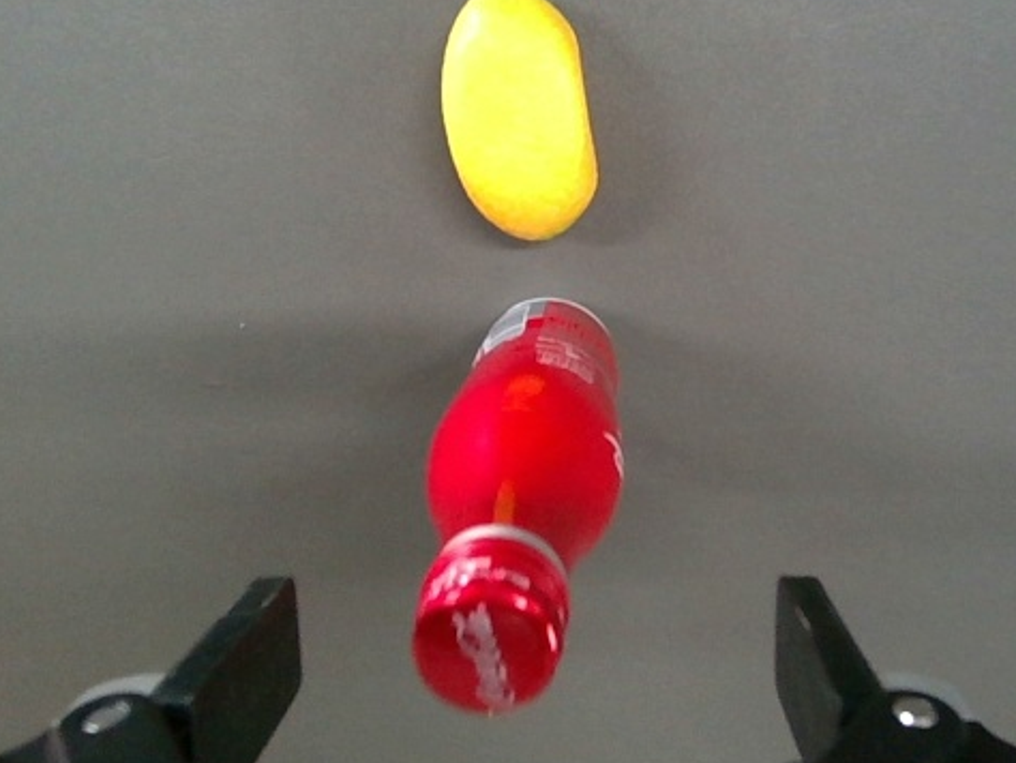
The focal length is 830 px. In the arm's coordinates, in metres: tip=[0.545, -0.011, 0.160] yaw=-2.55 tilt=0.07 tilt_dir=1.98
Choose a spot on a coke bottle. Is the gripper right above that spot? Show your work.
Coke bottle: pixel (521, 481)
Spot straight below the gripper: (528, 593)
Offset right in the picture ≈ -0.003 m
Offset up in the picture ≈ 0.009 m
Picture right, in the arm's axes = (cos(yaw), sin(yaw)) = (cos(-2.55), sin(-2.55)) = (-0.830, -0.558)
Picture up, in the arm's axes = (-sin(yaw), cos(yaw)) = (0.558, -0.830)
Move = offset right × picture right + offset up × picture up = -0.003 × (-0.830, -0.558) + 0.009 × (0.558, -0.830) = (0.008, -0.006) m
Goal = tip + move = (0.545, -0.011) + (0.008, -0.006) = (0.553, -0.017) m
Distance to move = √(0.008² + (-0.006)²) = 0.010 m
Lined up (within 0.02 m)? 0.010 < 0.02, so yes
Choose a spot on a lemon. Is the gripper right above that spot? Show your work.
Lemon: pixel (517, 110)
Spot straight below the gripper: (528, 593)
Offset right in the picture ≈ -0.010 m
Offset up in the picture ≈ 0.094 m
Picture right, in the arm's axes = (cos(yaw), sin(yaw)) = (cos(-2.55), sin(-2.55)) = (-0.830, -0.558)
Picture up, in the arm's axes = (-sin(yaw), cos(yaw)) = (0.558, -0.830)
Move = offset right × picture right + offset up × picture up = -0.010 × (-0.830, -0.558) + 0.094 × (0.558, -0.830) = (0.061, -0.072) m
Goal = tip + move = (0.545, -0.011) + (0.061, -0.072) = (0.606, -0.083) m
Distance to move = √(0.061² + (-0.072)²) = 0.094 m
Lined up (within 0.02 m)? 0.094 ≥ 0.02, so no
